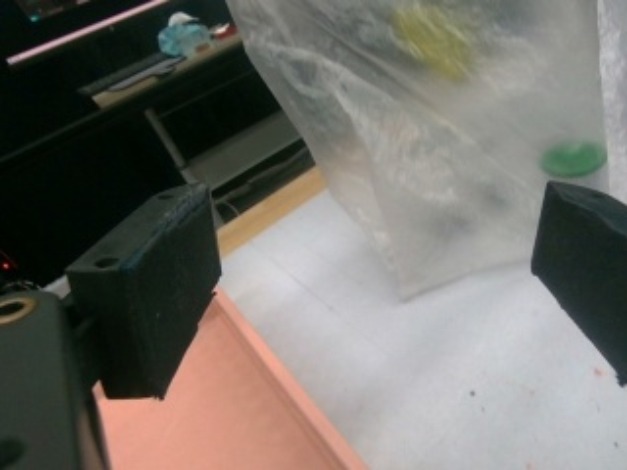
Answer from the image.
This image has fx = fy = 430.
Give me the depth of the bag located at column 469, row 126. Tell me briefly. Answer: Roughly 263 millimetres.
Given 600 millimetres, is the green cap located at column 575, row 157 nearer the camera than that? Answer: yes
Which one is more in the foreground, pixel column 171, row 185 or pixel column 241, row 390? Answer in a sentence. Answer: Pixel column 241, row 390 is closest.
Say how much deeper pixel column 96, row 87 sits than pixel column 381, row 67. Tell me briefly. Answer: Around 1004 millimetres, I think.
